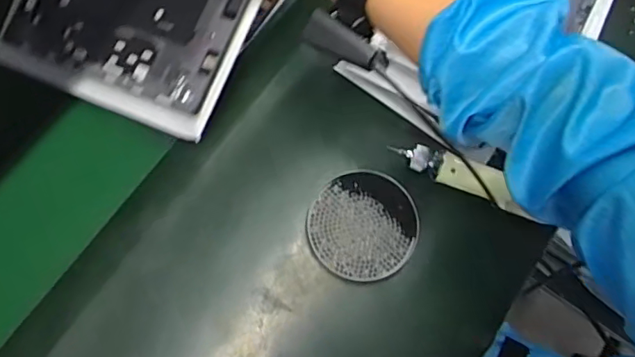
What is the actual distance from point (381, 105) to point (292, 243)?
0.182m

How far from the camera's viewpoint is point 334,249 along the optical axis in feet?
1.825

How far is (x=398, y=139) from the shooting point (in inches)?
22.79

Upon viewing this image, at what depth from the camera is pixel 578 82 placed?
0.343 metres

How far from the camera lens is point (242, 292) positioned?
55.0 cm

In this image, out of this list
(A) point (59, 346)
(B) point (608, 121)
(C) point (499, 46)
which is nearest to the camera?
(B) point (608, 121)

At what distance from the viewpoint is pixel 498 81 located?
1.220ft

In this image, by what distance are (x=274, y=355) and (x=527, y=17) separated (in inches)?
14.75

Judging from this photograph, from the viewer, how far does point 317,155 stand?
0.590 metres

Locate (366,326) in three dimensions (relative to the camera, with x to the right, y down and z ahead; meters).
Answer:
(0.049, 0.149, 0.539)

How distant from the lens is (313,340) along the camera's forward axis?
0.533 m

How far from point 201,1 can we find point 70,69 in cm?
15.8

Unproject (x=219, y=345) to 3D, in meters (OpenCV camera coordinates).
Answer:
(-0.098, 0.166, 0.534)

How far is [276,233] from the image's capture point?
1.849 ft

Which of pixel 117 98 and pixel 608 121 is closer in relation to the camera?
pixel 608 121

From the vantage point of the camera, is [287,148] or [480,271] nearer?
[480,271]

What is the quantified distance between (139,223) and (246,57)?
0.746ft

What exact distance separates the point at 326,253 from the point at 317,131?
13.7cm

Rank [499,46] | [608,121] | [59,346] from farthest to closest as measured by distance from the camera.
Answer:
[59,346]
[499,46]
[608,121]

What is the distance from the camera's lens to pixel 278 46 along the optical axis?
2.079 feet

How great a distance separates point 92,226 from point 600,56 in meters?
0.489

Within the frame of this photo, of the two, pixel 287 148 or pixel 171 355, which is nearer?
pixel 171 355

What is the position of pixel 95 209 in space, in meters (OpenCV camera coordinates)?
(-0.234, 0.033, 0.564)
